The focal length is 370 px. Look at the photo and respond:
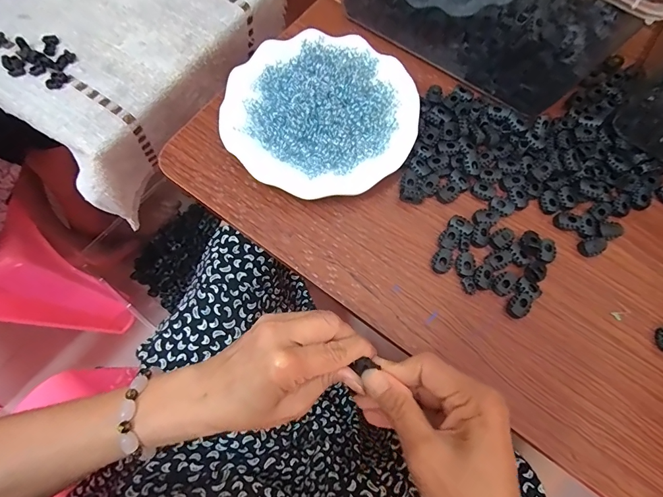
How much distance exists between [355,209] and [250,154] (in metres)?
0.110

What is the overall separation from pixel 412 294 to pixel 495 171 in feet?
0.483

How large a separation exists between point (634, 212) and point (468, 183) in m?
0.162

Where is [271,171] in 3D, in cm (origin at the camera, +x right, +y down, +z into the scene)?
(-5.5, -7.0, 33.9)

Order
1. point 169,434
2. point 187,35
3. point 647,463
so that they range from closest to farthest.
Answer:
1. point 169,434
2. point 647,463
3. point 187,35

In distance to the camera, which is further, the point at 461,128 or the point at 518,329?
the point at 461,128

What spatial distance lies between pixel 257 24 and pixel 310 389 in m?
0.460

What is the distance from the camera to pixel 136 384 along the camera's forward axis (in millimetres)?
270

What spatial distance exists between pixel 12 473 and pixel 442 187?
399 millimetres

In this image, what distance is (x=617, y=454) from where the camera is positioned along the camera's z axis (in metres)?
0.296

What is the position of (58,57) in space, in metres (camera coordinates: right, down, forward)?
(-0.308, -0.216, 0.421)

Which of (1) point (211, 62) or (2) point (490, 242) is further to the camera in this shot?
(1) point (211, 62)

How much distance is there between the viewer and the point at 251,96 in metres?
0.364

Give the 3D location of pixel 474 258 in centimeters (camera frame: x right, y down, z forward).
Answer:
(12.9, 0.9, 33.5)

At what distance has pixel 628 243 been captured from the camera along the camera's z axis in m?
0.349

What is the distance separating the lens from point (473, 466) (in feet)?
0.678

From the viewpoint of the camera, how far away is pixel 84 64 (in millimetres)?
424

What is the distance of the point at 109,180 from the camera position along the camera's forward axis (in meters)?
0.416

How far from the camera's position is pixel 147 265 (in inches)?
32.47

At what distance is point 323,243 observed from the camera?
0.345 metres

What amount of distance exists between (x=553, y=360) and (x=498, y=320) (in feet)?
0.176

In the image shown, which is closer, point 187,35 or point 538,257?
point 538,257

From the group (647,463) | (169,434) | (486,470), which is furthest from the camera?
(647,463)
